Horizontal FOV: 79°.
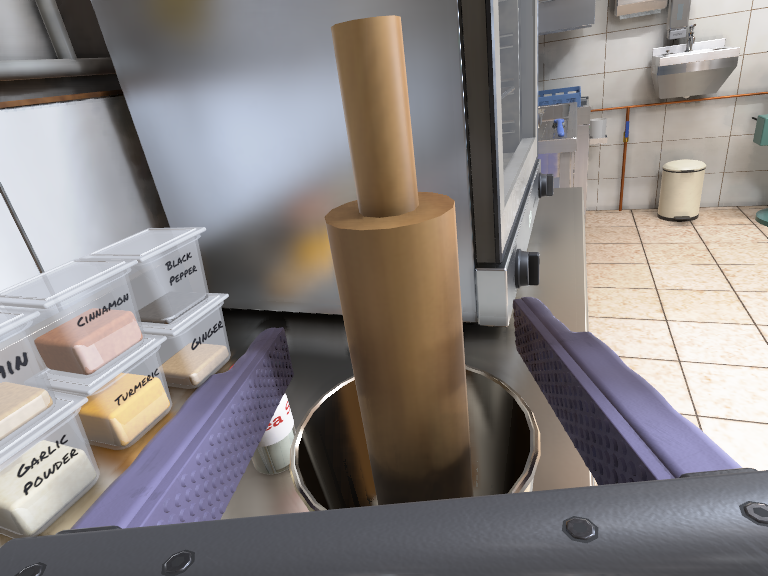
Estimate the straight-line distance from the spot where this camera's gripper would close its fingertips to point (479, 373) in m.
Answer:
0.060

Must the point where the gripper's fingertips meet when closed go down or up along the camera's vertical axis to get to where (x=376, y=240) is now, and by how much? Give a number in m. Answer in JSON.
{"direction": "up", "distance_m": 0.038}

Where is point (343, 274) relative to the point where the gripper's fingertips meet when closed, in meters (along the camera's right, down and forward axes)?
(-0.021, -0.027, -0.043)

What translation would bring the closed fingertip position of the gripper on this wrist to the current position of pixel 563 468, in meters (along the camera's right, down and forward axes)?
(0.143, 0.129, 0.181)

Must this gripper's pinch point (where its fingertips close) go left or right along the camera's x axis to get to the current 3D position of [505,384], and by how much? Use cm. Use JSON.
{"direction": "right", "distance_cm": 5.4}

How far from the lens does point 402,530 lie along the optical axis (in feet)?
0.226

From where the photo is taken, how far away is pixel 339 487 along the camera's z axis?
254mm

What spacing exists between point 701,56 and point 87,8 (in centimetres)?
321.7

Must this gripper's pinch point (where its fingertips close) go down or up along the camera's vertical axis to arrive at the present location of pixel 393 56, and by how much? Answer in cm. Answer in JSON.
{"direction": "up", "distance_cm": 9.3}

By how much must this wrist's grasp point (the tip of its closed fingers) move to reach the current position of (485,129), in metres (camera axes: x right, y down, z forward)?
(0.098, -0.187, 0.272)

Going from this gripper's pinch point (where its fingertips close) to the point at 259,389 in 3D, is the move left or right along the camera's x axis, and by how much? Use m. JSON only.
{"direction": "left", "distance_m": 0.052}

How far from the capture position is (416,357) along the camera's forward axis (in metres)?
0.169

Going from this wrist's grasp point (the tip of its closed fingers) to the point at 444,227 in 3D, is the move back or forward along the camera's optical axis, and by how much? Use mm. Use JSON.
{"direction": "back", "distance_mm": 50}

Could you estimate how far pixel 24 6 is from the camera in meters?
0.589

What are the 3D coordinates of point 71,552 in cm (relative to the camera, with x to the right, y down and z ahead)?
(-5.0, 4.2, 7.4)

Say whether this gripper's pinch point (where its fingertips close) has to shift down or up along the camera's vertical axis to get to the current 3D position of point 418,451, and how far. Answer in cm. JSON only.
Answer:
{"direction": "down", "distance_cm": 4.4}

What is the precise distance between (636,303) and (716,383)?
0.648 metres

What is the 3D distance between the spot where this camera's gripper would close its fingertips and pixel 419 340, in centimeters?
4.1

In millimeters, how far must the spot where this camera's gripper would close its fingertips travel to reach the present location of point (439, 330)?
41

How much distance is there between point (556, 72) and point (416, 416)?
146.48 inches
